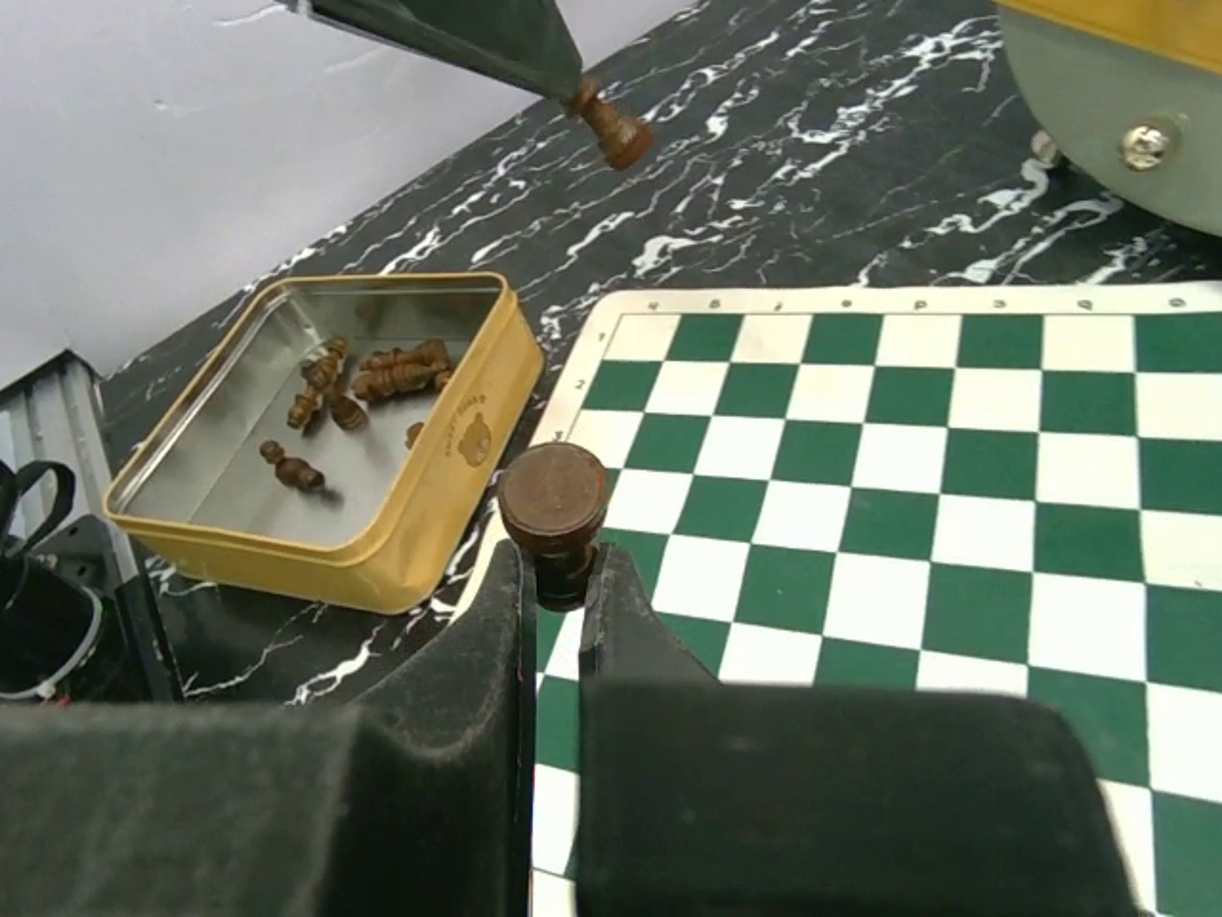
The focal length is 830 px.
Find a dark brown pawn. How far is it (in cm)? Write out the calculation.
Location: (294, 472)
Opposite edges: (260, 450), (319, 488)
Apparent size = √((319 − 260)² + (488 − 450)²) = 70 px
Actual size ≈ 4.0 cm
Depth = focal length × actual size ÷ apparent size = 830 × 4.0 ÷ 70 = 47.4 cm
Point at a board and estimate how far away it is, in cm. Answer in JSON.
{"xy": [965, 486], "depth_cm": 34.9}
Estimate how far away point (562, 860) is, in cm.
30.1
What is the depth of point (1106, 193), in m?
0.435
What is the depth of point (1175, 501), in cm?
31.9
